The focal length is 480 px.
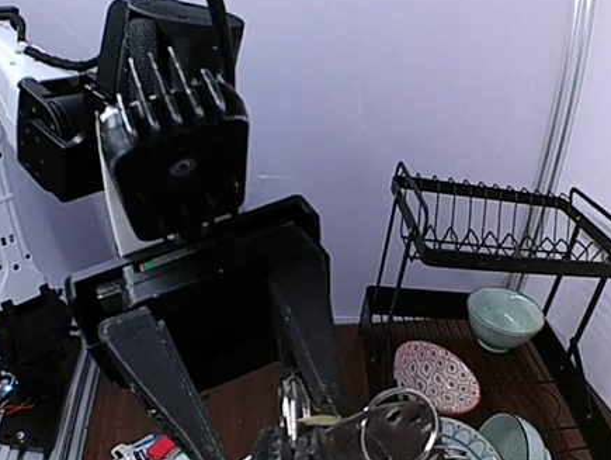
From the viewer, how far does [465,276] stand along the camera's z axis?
812 millimetres

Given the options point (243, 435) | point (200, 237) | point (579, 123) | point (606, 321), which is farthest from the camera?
point (579, 123)

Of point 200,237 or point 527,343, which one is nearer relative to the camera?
point 200,237

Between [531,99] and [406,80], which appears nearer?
[406,80]

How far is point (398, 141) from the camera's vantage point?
68.4 centimetres

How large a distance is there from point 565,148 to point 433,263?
0.45m

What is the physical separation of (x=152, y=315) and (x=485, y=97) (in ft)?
2.17

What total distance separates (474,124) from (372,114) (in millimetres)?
170

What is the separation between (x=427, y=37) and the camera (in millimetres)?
619

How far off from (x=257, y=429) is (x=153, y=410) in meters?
0.42

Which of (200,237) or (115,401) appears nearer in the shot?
(200,237)

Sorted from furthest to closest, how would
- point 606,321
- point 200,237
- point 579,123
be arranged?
1. point 579,123
2. point 606,321
3. point 200,237

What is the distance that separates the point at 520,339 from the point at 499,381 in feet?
0.21

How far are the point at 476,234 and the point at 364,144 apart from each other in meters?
0.24

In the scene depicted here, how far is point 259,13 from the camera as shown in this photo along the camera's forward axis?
1.857 ft

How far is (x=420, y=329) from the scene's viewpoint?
70.6cm

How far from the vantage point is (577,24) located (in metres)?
0.64

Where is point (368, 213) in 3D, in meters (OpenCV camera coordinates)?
(0.097, -0.025, 0.729)

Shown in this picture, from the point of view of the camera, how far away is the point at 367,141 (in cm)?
67.5

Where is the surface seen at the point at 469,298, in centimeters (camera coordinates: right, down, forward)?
(24.0, 10.3, 66.7)

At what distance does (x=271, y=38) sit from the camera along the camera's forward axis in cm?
58.4

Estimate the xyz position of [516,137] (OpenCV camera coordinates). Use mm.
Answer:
(347, -146, 719)

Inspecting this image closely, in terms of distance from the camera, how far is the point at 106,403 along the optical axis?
20.45 inches
